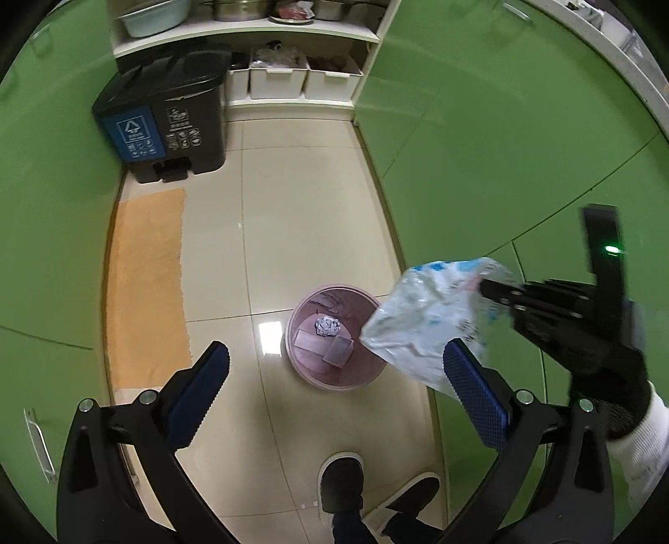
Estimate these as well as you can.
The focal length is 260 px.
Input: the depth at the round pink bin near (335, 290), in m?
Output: About 0.536m from the camera.
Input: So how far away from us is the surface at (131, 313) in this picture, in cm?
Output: Roughly 55.1cm.
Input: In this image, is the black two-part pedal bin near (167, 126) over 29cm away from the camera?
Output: Yes.
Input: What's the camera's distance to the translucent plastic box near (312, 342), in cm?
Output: Approximately 61.2cm.
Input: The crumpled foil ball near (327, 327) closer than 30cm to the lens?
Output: No.
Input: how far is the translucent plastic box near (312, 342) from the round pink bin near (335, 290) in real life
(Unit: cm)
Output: About 16.4cm, straight-line.
